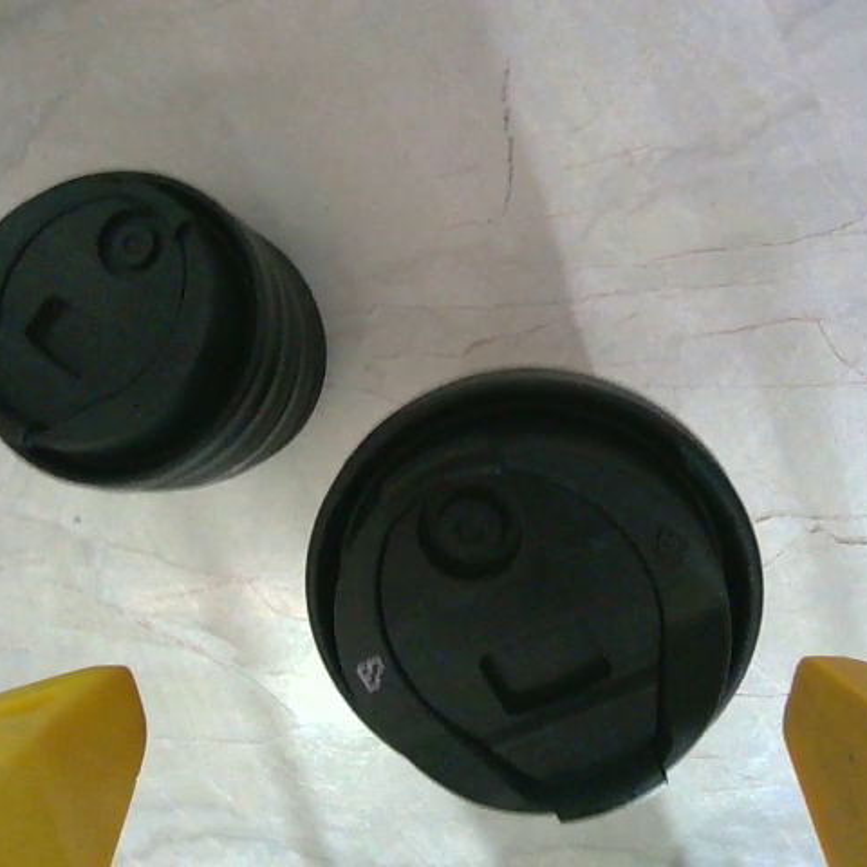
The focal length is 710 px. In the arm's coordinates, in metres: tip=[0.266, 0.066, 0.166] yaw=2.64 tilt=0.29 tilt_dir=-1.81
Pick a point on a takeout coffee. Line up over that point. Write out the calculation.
Takeout coffee: at (531, 586)
Where the gripper would land: (475, 594)
Offset right in the picture ≈ 0.011 m
Offset up in the picture ≈ 0.001 m
Picture right, in the arm's axes = (cos(yaw), sin(yaw)) = (cos(2.64), sin(2.64)) = (-0.877, 0.481)
Picture up, in the arm's axes = (-sin(yaw), cos(yaw)) = (-0.481, -0.877)
Move = offset right × picture right + offset up × picture up = 0.011 × (-0.877, 0.481) + 0.001 × (-0.481, -0.877) = (-0.010, 0.004) m
Target = tip + move = (0.266, 0.066) + (-0.010, 0.004) = (0.256, 0.070) m
Distance to move = √((-0.010)² + 0.004²) = 0.011 m
Lined up before the move (within 0.02 m)? 0.011 < 0.02, so yes
